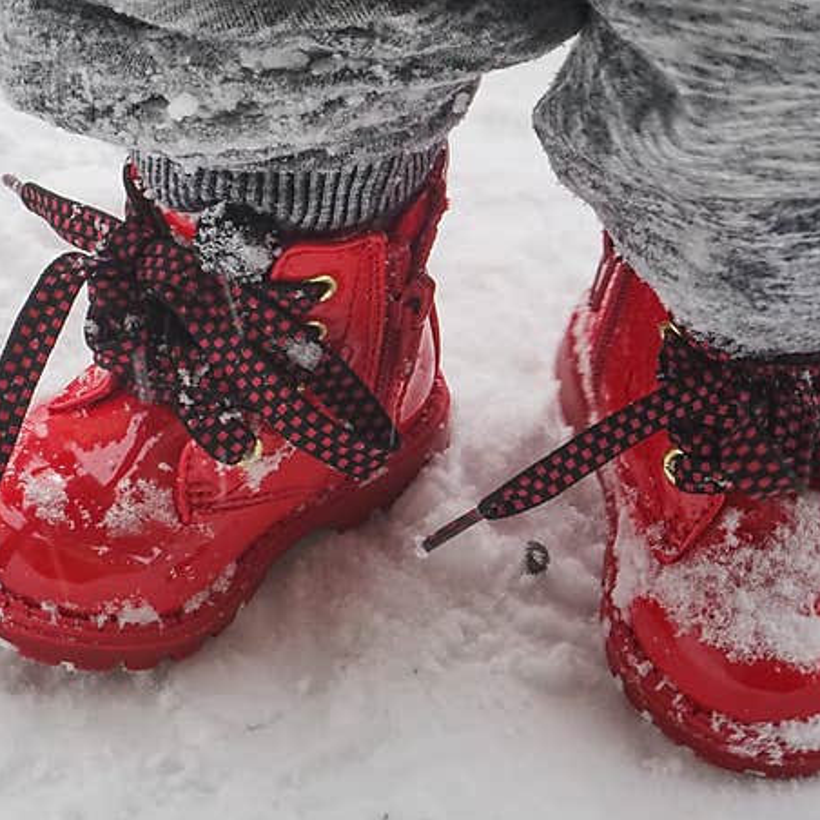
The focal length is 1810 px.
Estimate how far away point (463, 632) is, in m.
0.461
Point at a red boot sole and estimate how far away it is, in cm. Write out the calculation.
Position in the image: (231, 597)
Opposite edges: (31, 659), (449, 441)
Size in pixels = √((449 - 31)² + (659 - 441)²) = 471 px
Actual size ≈ 11.7 cm
Depth = focal length · actual size / size in pixels = 1810 · 11.7 / 471 = 45.0 cm
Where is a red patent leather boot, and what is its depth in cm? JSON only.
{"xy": [185, 432], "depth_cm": 44.6}
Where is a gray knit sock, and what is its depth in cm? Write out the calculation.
Position in the image: (296, 187)
Opposite edges: (144, 184), (416, 191)
Size in pixels = √((416 - 144)² + (191 - 184)²) = 272 px
Actual size ≈ 6.1 cm
Depth = focal length · actual size / size in pixels = 1810 · 6.1 / 272 = 40.6 cm
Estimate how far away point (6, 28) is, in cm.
36.7
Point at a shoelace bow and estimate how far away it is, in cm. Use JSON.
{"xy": [160, 363], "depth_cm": 43.4}
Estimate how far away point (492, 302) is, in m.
0.549
